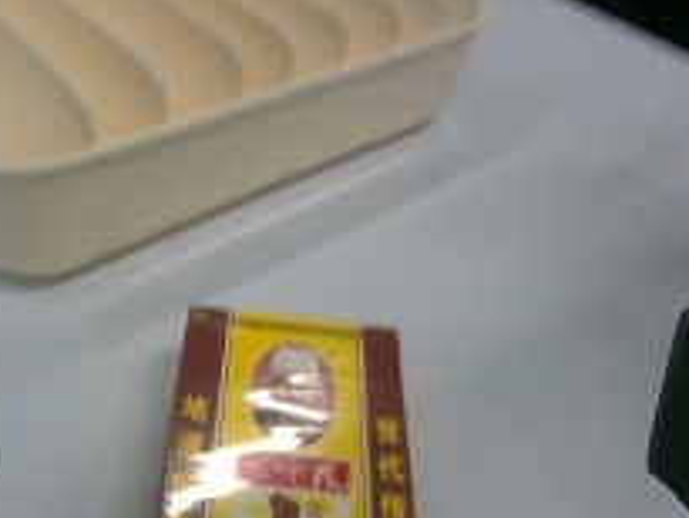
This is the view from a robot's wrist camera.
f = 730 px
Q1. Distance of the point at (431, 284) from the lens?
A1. 26.1 cm

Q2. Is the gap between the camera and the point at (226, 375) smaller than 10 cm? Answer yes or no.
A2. no

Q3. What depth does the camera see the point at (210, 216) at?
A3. 26.3 cm

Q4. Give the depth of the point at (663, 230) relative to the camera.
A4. 31.3 cm

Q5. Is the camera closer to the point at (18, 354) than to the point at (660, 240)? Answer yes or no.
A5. yes

